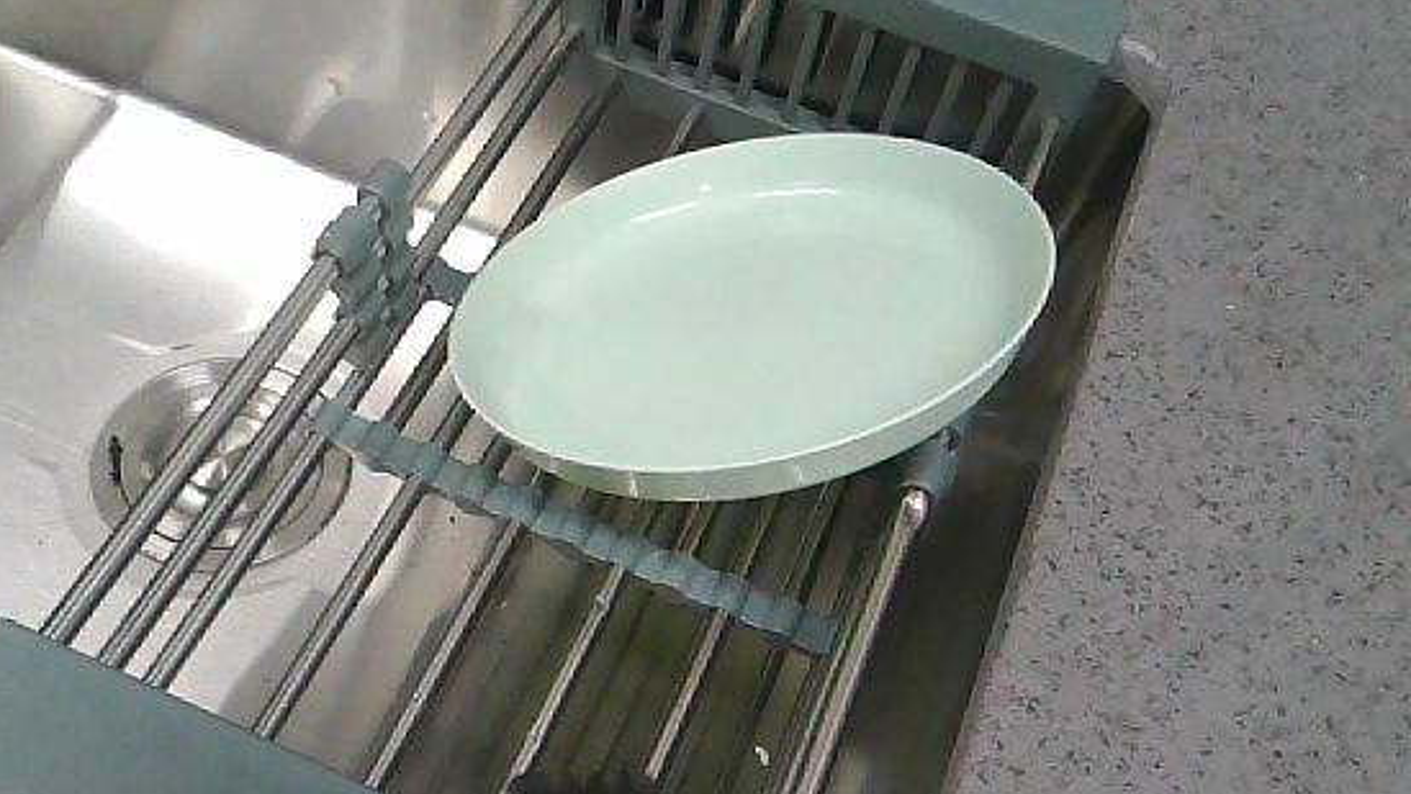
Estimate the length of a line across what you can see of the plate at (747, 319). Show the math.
Actual size ≈ 17.6 cm
Opposite edges: (463, 390), (1052, 243)
Size in the image = sqrt((1052 - 463)^2 + (390 - 243)^2) = 607 px
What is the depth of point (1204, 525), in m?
0.330
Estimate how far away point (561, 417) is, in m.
0.390
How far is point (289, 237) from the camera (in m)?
0.597
